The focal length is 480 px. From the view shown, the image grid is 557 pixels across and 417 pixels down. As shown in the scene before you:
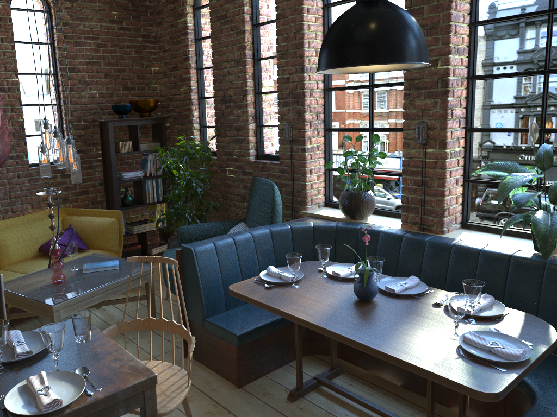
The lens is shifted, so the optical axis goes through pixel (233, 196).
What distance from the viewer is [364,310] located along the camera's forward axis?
2449mm

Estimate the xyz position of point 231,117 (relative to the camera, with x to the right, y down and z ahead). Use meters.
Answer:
(-0.02, -0.78, 4.73)

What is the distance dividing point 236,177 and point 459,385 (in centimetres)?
324

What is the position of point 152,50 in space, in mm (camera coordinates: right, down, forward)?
(-945, -1710, 5607)

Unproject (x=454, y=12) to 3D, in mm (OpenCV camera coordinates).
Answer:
(1376, -1147, 2984)

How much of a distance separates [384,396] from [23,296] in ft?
8.01

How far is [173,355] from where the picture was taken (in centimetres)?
242

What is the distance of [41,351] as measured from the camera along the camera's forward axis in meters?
2.03

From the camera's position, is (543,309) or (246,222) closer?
(543,309)

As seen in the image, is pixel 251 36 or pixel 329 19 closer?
pixel 329 19

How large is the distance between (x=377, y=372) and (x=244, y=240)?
3.99ft

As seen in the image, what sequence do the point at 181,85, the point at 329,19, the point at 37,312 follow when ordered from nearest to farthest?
the point at 37,312 < the point at 329,19 < the point at 181,85

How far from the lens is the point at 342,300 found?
259 cm

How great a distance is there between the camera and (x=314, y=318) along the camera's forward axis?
7.79 ft

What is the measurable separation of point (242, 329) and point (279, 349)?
14.7 inches

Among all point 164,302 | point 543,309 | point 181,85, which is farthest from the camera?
point 181,85

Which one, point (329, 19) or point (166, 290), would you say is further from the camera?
point (166, 290)

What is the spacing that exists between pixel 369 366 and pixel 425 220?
104 centimetres

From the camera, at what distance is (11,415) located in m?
1.60

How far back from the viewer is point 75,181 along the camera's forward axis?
11.9 feet

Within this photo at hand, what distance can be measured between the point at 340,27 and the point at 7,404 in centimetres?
200

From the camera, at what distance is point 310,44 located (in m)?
3.92

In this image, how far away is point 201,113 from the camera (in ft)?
17.4
